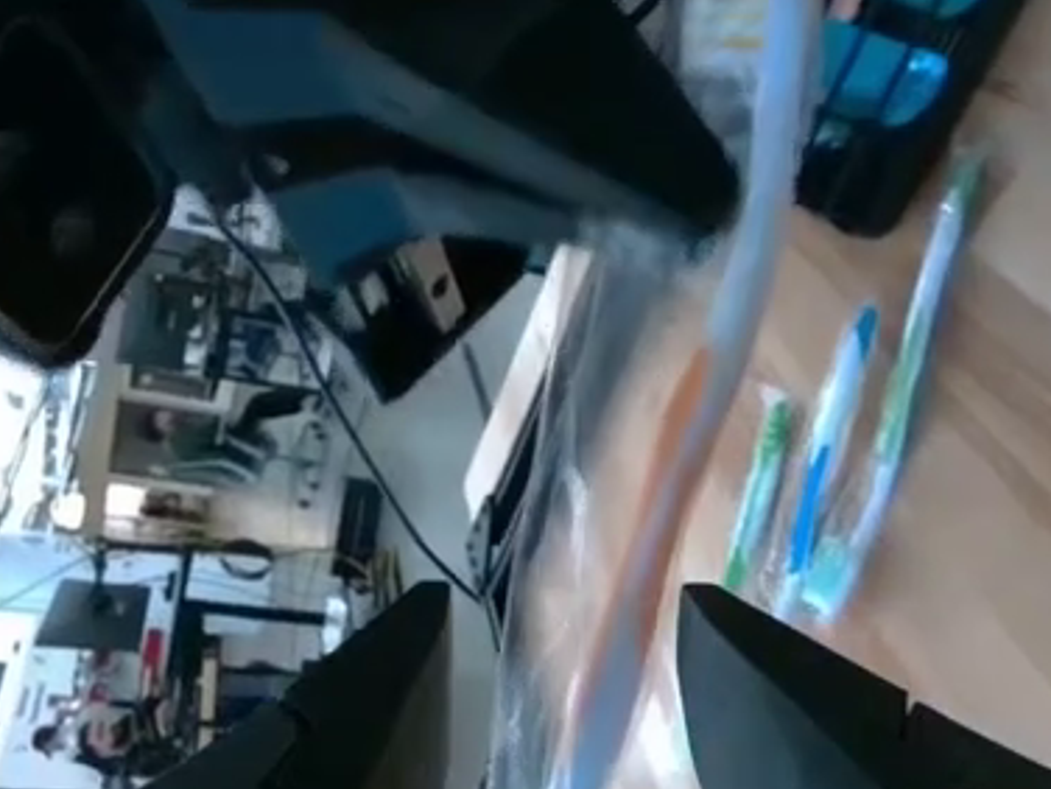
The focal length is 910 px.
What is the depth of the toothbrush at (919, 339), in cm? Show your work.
True span: about 19.1 cm
Endpoints: (818, 618), (986, 155)
Span in pixels = sqrt((986 - 818)^2 + (618 - 155)^2) = 493 px
Depth = focal length * true span / span in pixels = 910 * 19.1 / 493 = 35.3 cm
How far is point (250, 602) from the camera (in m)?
4.138
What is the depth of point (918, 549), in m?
0.347
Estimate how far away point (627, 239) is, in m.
0.121
